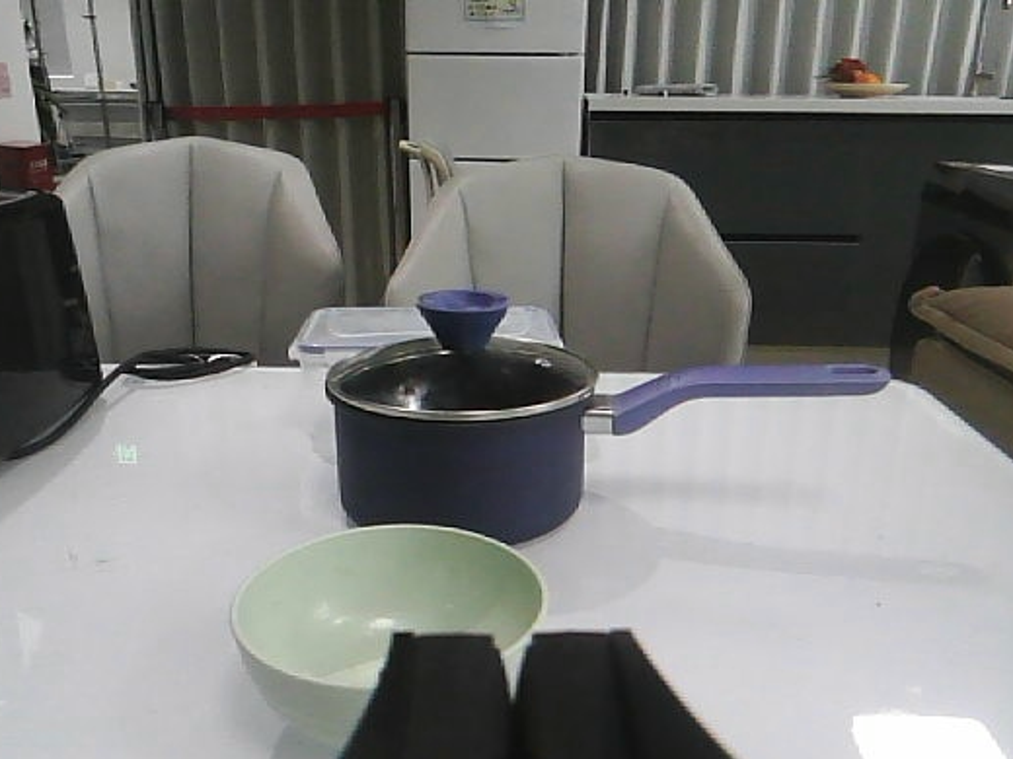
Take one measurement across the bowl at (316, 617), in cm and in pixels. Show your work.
Actual span ~ 13.7 cm
Opposite edges: (248, 673), (529, 562)
Span in the image = sqrt((529 - 248)**2 + (673 - 562)**2) = 302 px
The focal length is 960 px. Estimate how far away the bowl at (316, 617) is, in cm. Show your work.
Distance = focal length * actual span / span in the image = 960 * 13.7 / 302 = 43.5 cm
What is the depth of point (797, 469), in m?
0.721
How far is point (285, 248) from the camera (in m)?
1.511
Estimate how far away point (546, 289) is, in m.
1.367
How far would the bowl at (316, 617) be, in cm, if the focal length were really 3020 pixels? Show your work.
Distance = focal length * actual span / span in the image = 3020 * 13.7 / 302 = 137.0 cm
